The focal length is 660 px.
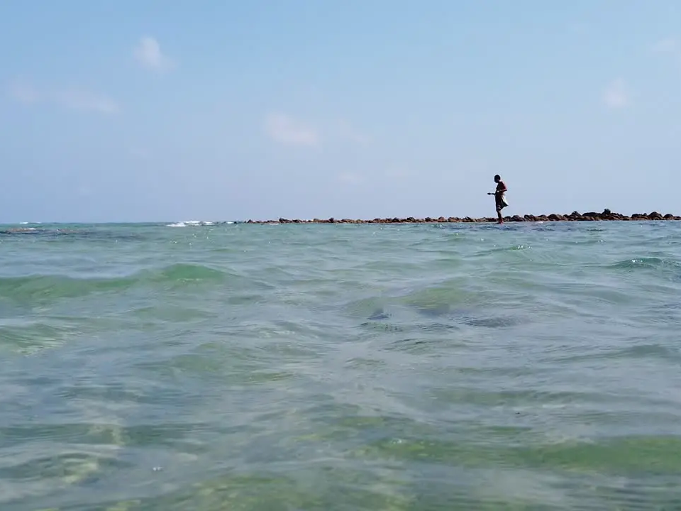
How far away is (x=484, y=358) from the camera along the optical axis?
12.2 ft

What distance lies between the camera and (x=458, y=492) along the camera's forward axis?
2025mm

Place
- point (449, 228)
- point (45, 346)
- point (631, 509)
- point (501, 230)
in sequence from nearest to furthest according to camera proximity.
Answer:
point (631, 509) < point (45, 346) < point (501, 230) < point (449, 228)

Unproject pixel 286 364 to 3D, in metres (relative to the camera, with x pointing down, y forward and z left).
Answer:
(0.62, 3.73, 0.31)

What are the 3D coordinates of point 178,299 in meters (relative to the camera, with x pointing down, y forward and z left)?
(0.41, 6.22, 1.53)

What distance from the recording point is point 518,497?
6.49 feet

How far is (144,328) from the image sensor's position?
4837mm

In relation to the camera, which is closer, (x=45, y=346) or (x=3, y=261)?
(x=45, y=346)

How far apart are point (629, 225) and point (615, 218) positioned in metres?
6.67

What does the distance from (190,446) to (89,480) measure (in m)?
0.38

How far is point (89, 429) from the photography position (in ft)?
8.80

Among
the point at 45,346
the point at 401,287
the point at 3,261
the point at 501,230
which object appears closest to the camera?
the point at 45,346

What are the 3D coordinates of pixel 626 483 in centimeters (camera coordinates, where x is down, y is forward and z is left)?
(72, 206, -90)

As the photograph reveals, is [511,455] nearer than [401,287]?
Yes

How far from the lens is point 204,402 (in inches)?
119

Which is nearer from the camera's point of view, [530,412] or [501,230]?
[530,412]

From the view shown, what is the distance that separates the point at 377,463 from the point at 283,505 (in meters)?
0.41

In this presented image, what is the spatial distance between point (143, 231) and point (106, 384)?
2433 cm

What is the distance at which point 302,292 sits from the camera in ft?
22.1

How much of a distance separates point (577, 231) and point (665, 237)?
3877 millimetres

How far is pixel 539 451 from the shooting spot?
7.61 ft

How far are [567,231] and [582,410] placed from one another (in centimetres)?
1699

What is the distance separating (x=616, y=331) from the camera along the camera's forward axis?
14.4 feet
